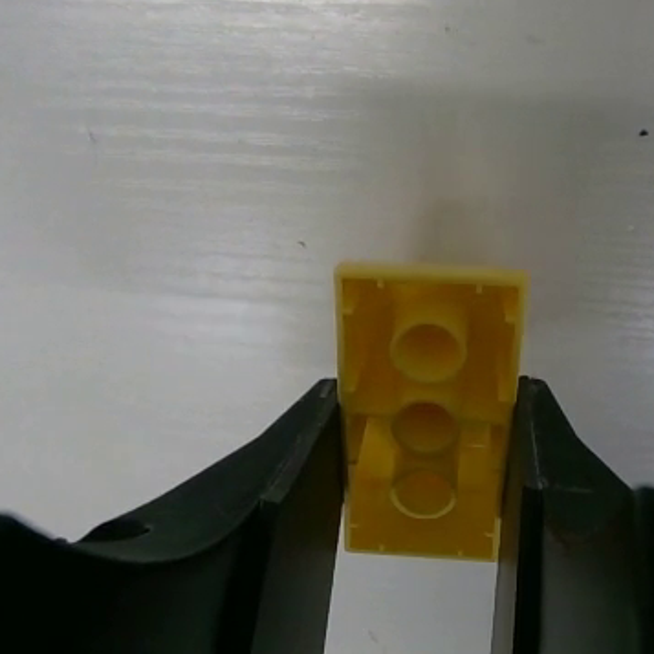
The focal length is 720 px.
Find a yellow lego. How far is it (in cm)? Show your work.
Position in the image: (431, 336)
Endpoints: (342, 404), (510, 415)
Apparent size = √((510 − 342)² + (415 − 404)²) = 168 px
Real size ≈ 3.1 cm
Distance from the camera = focal length × real size ÷ apparent size = 720 × 3.1 ÷ 168 = 13.3 cm
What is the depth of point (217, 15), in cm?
13.7
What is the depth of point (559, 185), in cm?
14.9
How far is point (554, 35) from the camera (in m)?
0.136
